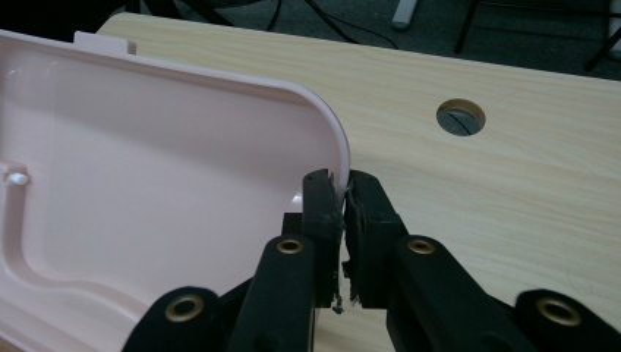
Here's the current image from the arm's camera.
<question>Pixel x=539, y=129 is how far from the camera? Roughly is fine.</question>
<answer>Around 32 centimetres</answer>
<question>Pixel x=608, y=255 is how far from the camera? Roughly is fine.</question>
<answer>Around 26 centimetres</answer>
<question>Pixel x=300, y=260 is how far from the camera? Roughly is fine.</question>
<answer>Around 7 centimetres</answer>
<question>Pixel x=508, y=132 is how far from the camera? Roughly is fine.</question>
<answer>Around 32 centimetres</answer>
